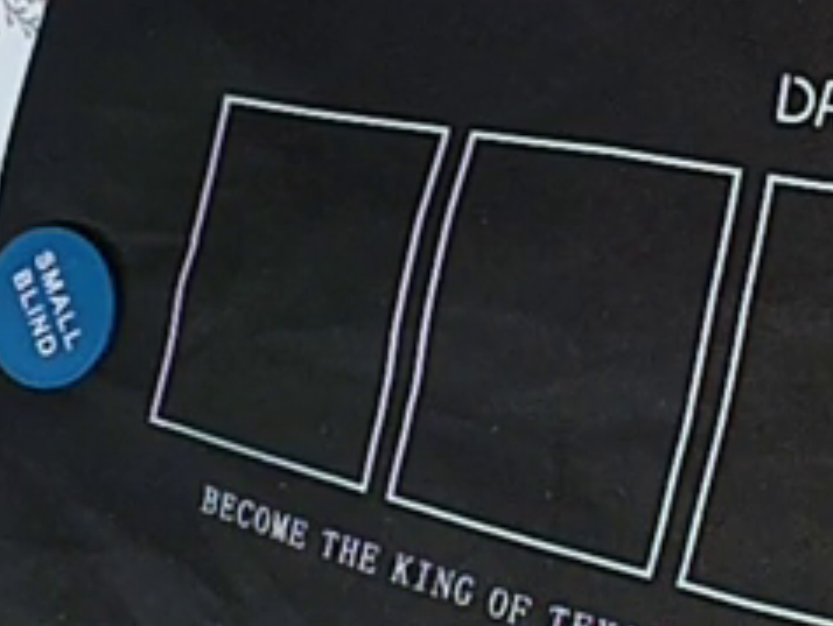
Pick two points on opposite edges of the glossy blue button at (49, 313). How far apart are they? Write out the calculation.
Real size ≈ 4.9 cm
Endpoints: (49, 229), (49, 389)
Size in pixels = 389 − 229 = 160 px
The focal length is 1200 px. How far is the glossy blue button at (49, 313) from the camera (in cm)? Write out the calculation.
Depth = focal length × real size / size in pixels = 1200 × 4.9 / 160 = 36.8 cm
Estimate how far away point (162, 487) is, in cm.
32.7
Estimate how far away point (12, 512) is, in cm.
35.4
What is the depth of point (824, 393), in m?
0.236
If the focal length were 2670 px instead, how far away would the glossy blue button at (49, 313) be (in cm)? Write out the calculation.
Depth = focal length × real size / size in pixels = 2670 × 4.9 / 160 = 81.8 cm
